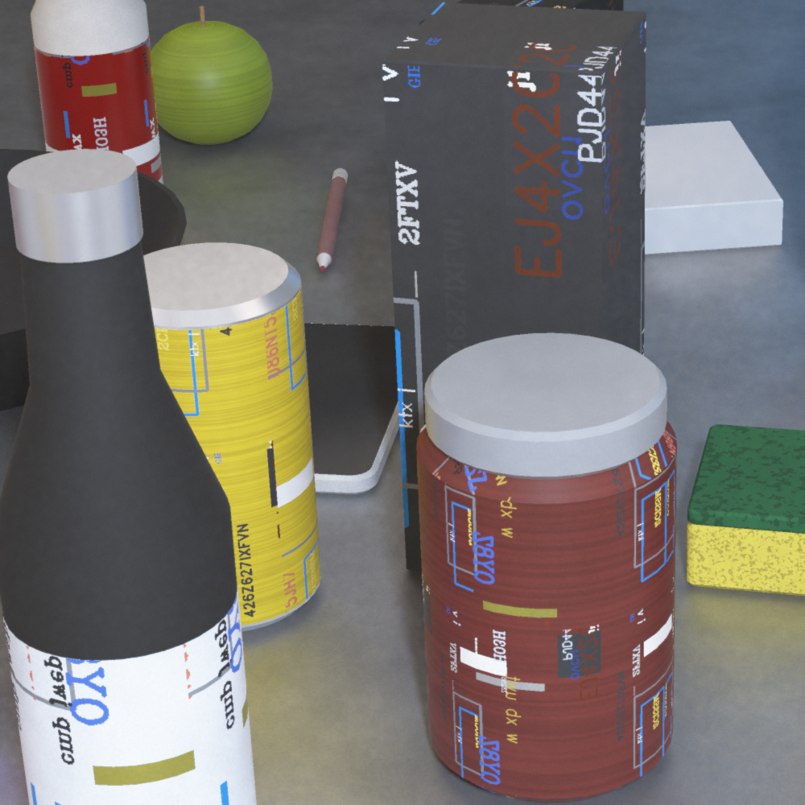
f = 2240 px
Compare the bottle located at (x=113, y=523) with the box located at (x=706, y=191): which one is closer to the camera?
the bottle

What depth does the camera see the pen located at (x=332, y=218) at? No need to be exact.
1.10 m

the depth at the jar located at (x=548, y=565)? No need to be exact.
0.64 m

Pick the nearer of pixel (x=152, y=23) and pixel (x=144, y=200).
pixel (x=144, y=200)

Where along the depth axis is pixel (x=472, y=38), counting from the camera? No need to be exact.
0.74 m

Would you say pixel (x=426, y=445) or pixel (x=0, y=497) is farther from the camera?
pixel (x=426, y=445)

